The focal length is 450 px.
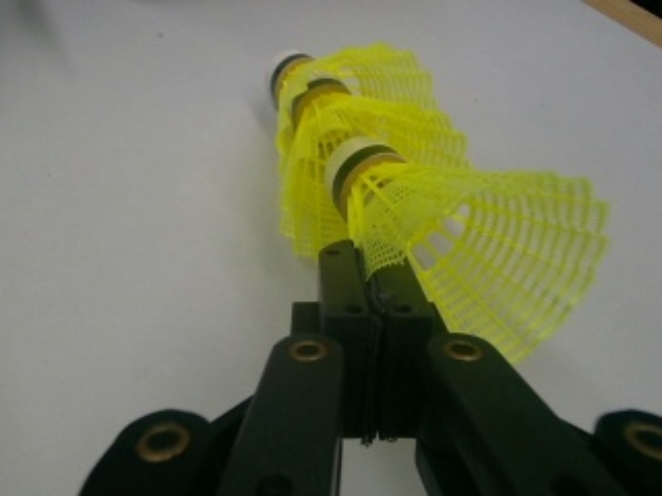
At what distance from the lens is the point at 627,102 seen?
0.258m

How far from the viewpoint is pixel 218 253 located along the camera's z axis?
0.162m

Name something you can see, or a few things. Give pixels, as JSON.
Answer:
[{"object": "yellow shuttlecock", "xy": [460, 242]}]

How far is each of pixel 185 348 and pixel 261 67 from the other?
15.8 centimetres

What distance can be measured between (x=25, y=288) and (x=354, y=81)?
0.144 m

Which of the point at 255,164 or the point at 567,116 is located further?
the point at 567,116

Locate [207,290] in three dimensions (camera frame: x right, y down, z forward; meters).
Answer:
(-0.042, 0.015, 0.153)

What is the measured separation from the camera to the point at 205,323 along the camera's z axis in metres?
0.146

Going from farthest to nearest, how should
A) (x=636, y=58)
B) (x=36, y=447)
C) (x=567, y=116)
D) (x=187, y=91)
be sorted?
1. (x=636, y=58)
2. (x=567, y=116)
3. (x=187, y=91)
4. (x=36, y=447)

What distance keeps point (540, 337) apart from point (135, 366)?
130mm

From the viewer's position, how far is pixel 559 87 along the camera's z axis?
0.258m

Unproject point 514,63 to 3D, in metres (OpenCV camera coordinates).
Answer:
(0.108, -0.110, 0.268)

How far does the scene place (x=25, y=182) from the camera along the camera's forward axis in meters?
0.170

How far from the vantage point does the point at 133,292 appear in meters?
0.149

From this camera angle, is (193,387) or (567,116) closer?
(193,387)

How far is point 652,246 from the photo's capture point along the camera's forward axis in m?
0.192

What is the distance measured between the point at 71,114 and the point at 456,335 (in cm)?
19.6

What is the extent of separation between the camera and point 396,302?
8.4 cm
